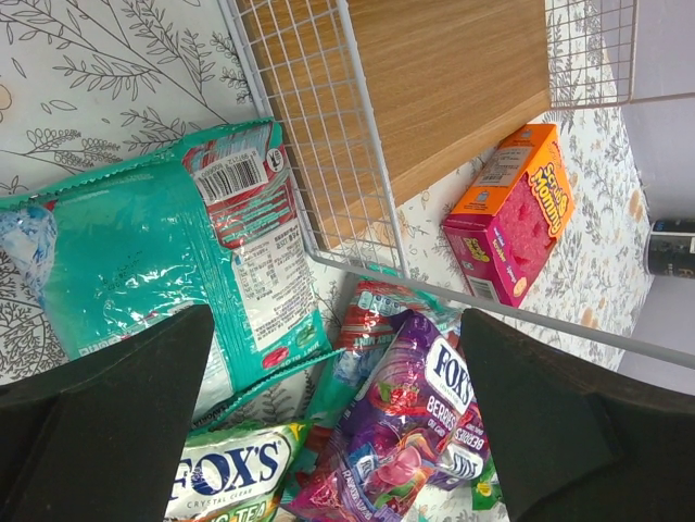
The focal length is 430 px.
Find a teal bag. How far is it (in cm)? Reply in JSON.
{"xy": [126, 244], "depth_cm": 17.7}
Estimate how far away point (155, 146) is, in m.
0.200
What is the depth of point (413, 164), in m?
0.295
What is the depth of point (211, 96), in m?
0.212
